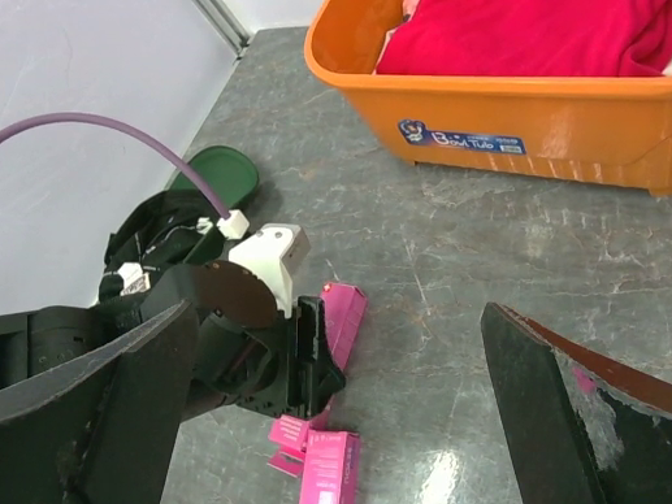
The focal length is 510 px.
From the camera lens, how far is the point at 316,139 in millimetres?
673

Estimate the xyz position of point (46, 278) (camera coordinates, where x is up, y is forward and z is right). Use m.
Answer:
(-0.039, 0.751, -0.427)

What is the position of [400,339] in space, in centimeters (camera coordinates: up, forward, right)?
(-8.4, 48.8, 6.2)

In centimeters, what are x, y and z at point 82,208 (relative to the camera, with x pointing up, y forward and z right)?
(6.6, 77.3, -38.5)

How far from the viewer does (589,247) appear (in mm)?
442

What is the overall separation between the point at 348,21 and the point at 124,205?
491mm

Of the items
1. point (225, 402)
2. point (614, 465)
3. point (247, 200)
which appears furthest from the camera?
point (247, 200)

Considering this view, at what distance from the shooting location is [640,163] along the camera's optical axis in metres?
0.382

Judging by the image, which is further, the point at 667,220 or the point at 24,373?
the point at 667,220

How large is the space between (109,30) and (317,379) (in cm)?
63.2

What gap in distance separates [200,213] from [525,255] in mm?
432

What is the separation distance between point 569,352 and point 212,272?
23.6 cm

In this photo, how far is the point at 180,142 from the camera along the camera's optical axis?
2.873 ft

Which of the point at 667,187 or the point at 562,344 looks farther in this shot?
the point at 667,187

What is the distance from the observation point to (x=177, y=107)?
86.4 centimetres

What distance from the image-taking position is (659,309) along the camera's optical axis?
0.394 meters

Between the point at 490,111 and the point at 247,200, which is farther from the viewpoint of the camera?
the point at 247,200

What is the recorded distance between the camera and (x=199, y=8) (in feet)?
2.801

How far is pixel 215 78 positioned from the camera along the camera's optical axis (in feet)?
2.982

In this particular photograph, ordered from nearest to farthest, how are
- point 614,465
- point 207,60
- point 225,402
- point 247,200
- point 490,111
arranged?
point 614,465 → point 225,402 → point 490,111 → point 247,200 → point 207,60

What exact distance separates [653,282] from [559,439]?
1.236ft

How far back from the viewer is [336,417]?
48.3 cm

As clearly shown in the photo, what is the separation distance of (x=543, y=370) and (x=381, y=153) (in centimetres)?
52.3
